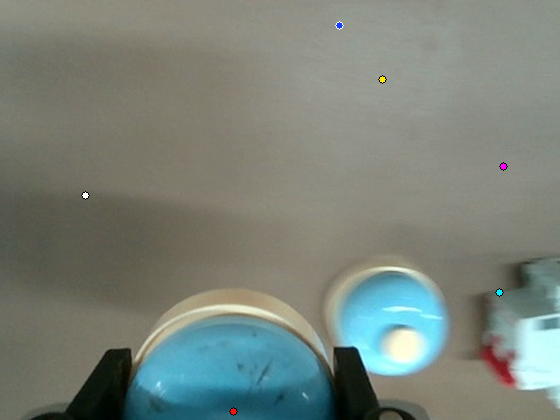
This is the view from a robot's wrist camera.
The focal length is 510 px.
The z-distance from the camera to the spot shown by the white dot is twenty-seven centimetres.
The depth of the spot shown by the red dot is twelve centimetres.
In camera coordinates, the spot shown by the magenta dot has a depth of twenty-nine centimetres.
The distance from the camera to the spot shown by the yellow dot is twenty-seven centimetres.
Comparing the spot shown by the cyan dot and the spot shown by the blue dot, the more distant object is the spot shown by the cyan dot.
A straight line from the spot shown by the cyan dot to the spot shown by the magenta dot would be eight centimetres long.
